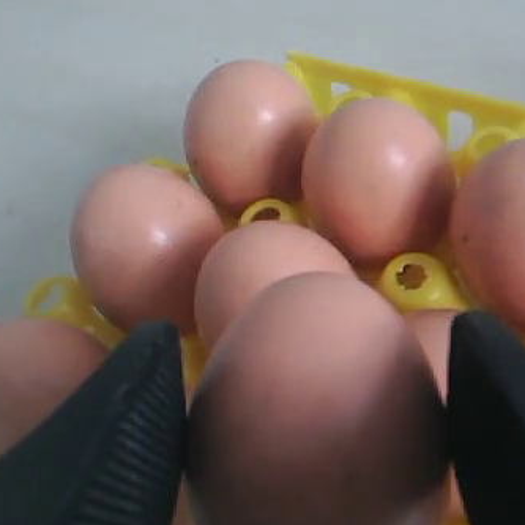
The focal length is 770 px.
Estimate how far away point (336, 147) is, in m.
0.20
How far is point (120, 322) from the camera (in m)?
0.21
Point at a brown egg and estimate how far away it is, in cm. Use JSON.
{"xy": [317, 442], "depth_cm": 9.6}
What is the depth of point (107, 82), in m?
0.37
